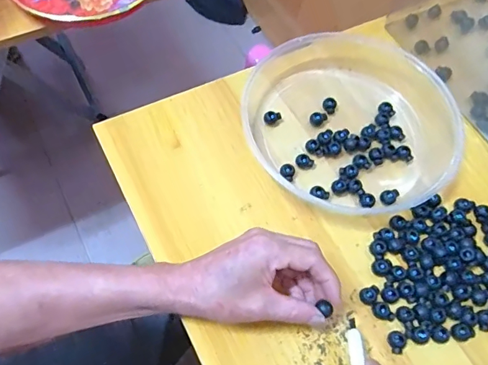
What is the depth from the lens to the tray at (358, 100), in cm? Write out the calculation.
Edges: (242, 124), (462, 124)
Real span across the line of sight ~ 24.2 cm
Span in the image = 462 - 242 = 220 px
Focal length ~ 430 px
Distance = focal length * real span / span in the image = 430 * 24.2 / 220 = 47.3 cm
